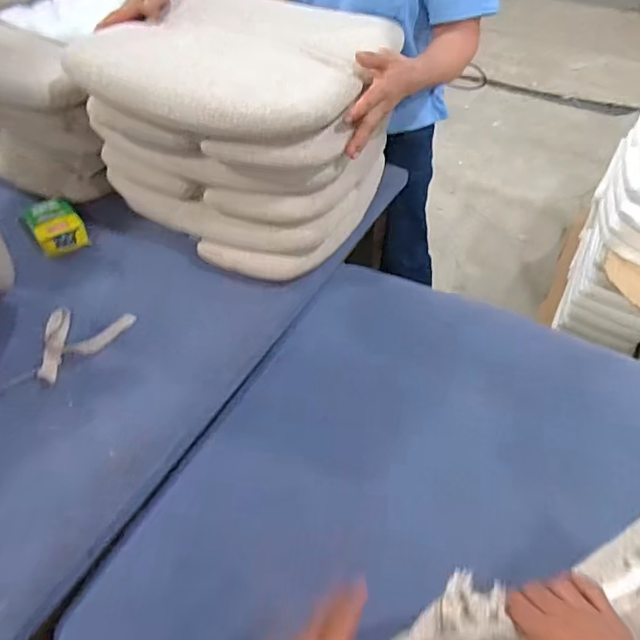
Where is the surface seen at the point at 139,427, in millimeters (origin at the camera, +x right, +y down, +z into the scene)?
(-252, 150, 809)

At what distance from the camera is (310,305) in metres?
0.970

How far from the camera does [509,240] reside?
2165 millimetres

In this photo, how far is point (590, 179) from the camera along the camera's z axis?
2517 millimetres

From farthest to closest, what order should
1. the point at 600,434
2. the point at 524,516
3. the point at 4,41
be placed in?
the point at 4,41 → the point at 600,434 → the point at 524,516

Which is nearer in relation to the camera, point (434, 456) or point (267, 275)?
point (434, 456)

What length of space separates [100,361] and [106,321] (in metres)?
0.074

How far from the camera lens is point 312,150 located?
2.575 feet

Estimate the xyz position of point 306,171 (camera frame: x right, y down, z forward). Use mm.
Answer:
(-20, -229, 816)

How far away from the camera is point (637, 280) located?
1.195m

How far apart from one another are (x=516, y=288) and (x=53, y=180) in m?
1.645

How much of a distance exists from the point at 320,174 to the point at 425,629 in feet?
2.039

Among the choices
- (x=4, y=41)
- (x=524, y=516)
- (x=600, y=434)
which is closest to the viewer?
(x=524, y=516)

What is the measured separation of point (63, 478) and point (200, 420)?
7.16 inches

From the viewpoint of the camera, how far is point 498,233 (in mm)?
2175

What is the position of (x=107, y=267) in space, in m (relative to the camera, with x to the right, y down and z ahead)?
(-0.381, -0.098, 1.013)

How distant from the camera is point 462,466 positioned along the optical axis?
2.610 ft

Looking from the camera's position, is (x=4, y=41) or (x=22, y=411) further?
(x=4, y=41)

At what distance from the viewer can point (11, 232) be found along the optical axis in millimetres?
1071

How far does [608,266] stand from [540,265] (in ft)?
3.091

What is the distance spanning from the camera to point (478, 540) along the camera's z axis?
0.715m

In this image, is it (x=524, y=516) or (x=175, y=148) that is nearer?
(x=524, y=516)

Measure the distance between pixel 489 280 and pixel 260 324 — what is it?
140.9 centimetres
